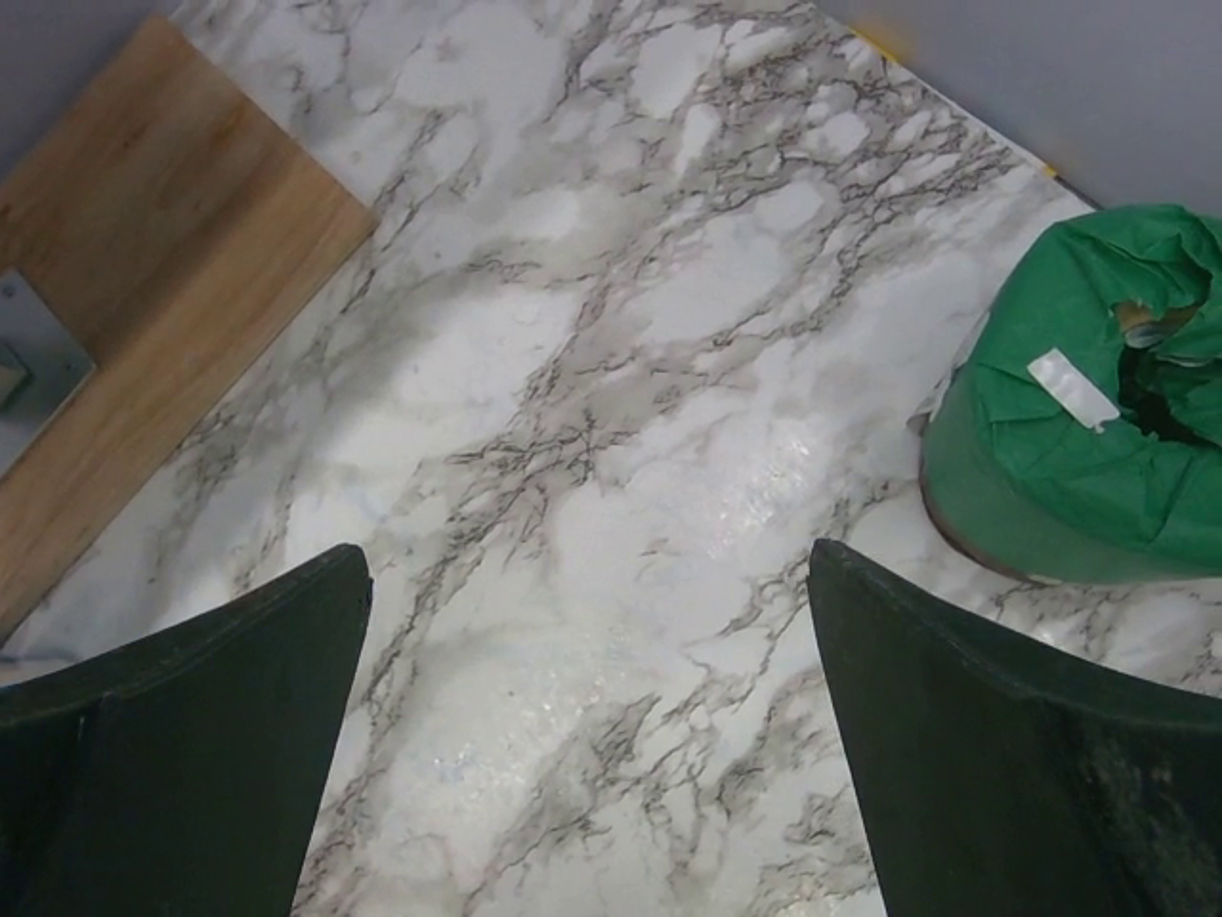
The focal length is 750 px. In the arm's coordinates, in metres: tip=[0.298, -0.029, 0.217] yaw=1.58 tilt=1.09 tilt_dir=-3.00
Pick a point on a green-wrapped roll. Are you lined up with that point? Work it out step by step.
Green-wrapped roll: pixel (1079, 409)
Going straight down, the gripper lands at: (710, 592)
Error right in the image ≈ 0.123 m
Error up in the image ≈ 0.046 m
Image right, in the arm's axes = (cos(yaw), sin(yaw)) = (cos(1.58), sin(1.58)) = (-0.009, 1.000)
Image up, in the arm's axes = (-sin(yaw), cos(yaw)) = (-1.000, -0.009)
Move = error right · image right + error up · image up = 0.123 · (-0.009, 1.000) + 0.046 · (-1.000, -0.009) = (-0.047, 0.123) m
Target = tip + move = (0.298, -0.029) + (-0.047, 0.123) = (0.251, 0.094) m
Distance to move = √((-0.047)² + 0.123²) = 0.132 m
Lined up (within 0.02 m)? 0.132 ≥ 0.02, so no
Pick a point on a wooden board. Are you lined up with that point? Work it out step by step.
Wooden board: pixel (155, 287)
Going straight down, the gripper lands at: (710, 592)
Error right in the image ≈ -0.307 m
Error up in the image ≈ 0.176 m
Image right, in the arm's axes = (cos(yaw), sin(yaw)) = (cos(1.58), sin(1.58)) = (-0.009, 1.000)
Image up, in the arm's axes = (-sin(yaw), cos(yaw)) = (-1.000, -0.009)
Move = error right · image right + error up · image up = -0.307 · (-0.009, 1.000) + 0.176 · (-1.000, -0.009) = (-0.173, -0.309) m
Target = tip + move = (0.298, -0.029) + (-0.173, -0.309) = (0.125, -0.338) m
Distance to move = √((-0.173)² + (-0.309)²) = 0.354 m
Lined up (within 0.02 m)? 0.354 ≥ 0.02, so no
